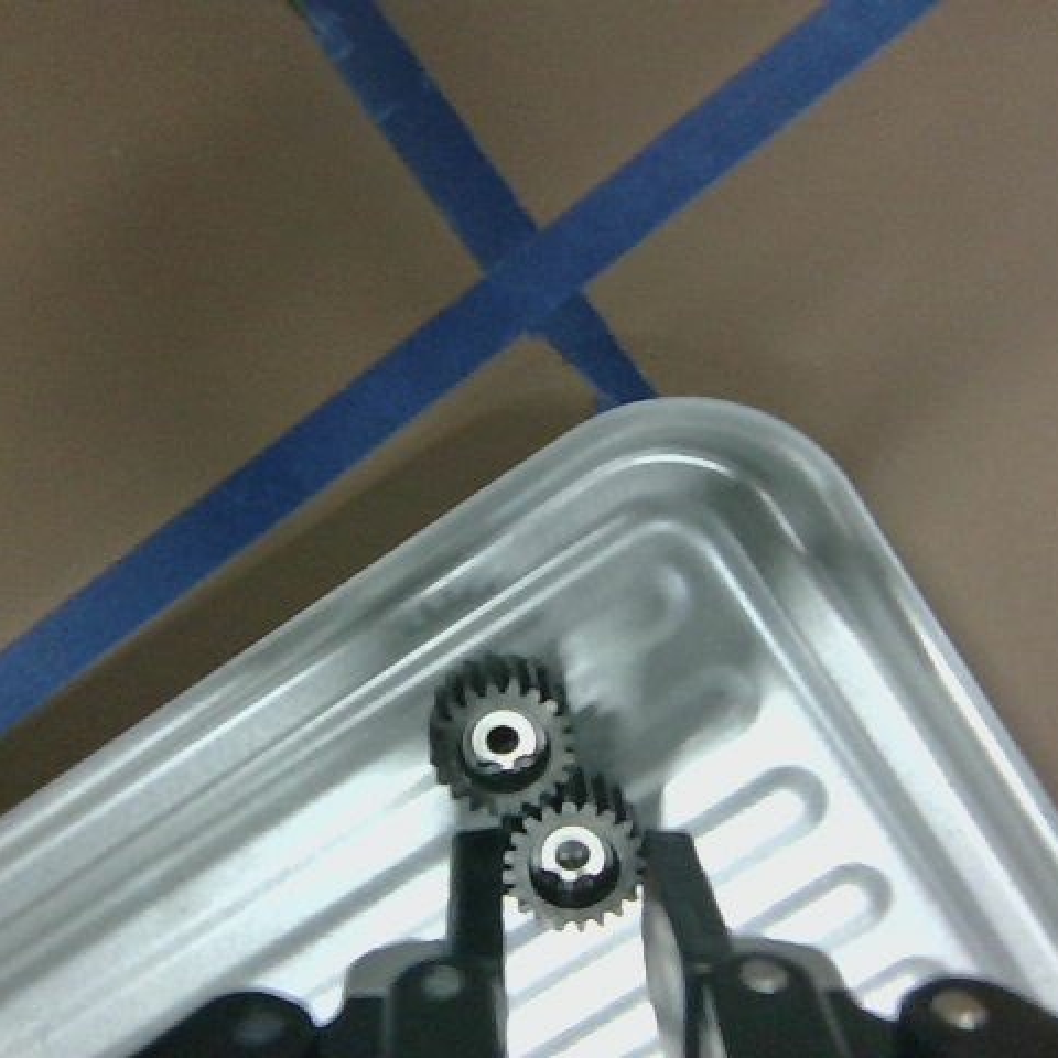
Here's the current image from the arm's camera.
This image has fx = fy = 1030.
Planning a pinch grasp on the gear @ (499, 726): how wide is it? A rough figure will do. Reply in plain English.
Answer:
The gear @ (499, 726) is roughly 21 millimetres across.
